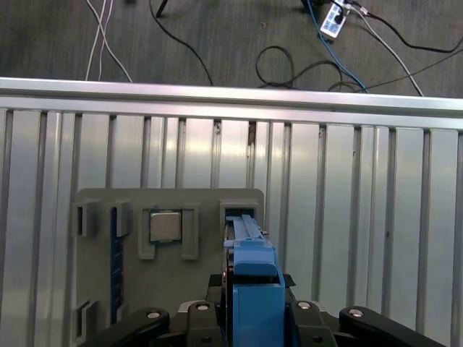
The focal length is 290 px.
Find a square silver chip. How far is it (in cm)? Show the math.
Position in the image: (166, 226)
Edges: (165, 210), (165, 242)
Size in pixels = 242 - 210 = 32 px
Actual size: about 3.4 cm
Depth = focal length * actual size / size in pixels = 290 * 3.4 / 32 = 30.8 cm
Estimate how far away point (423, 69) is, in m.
1.185
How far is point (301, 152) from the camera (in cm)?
32.5
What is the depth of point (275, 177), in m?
0.324
